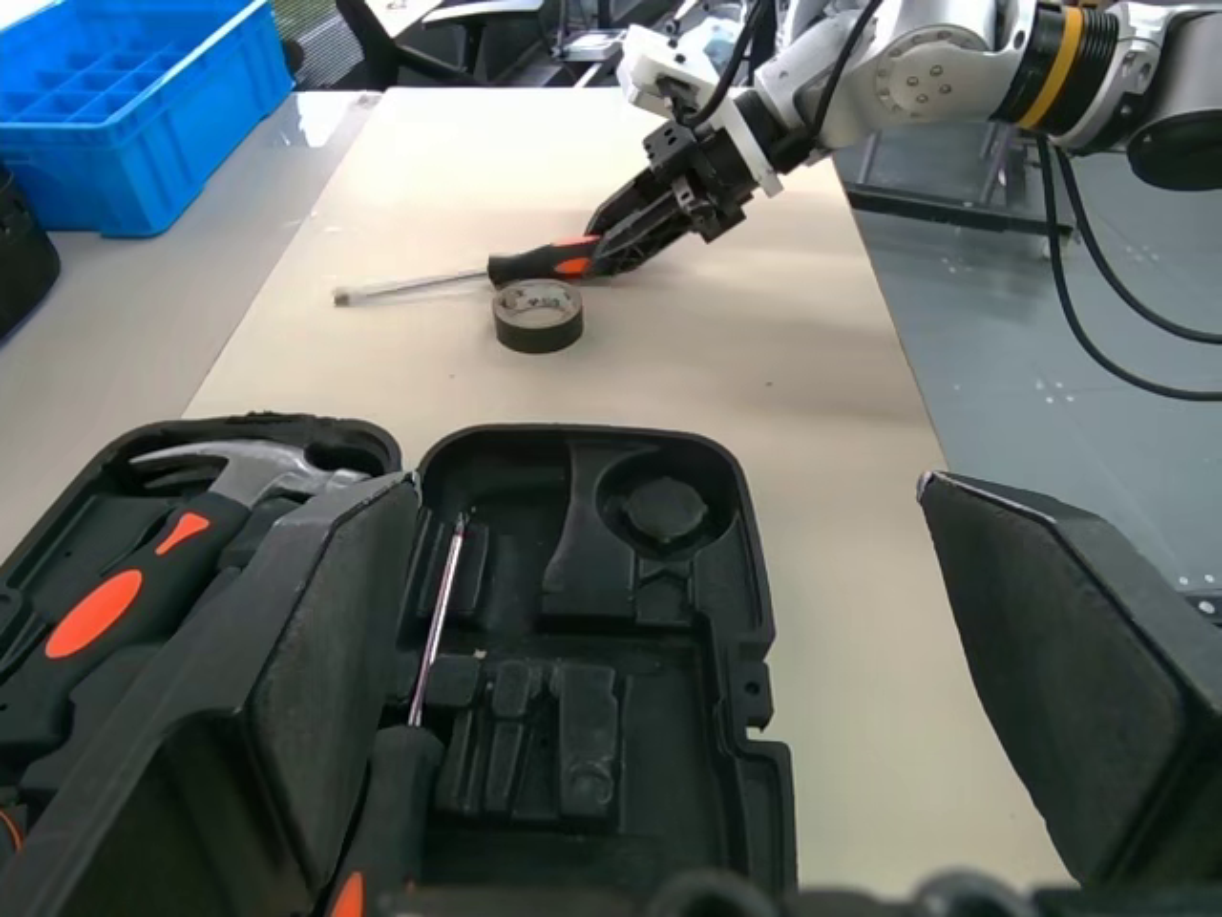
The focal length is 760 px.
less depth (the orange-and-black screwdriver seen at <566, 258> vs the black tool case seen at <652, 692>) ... the black tool case
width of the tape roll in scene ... 51 millimeters
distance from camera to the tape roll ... 429 millimeters
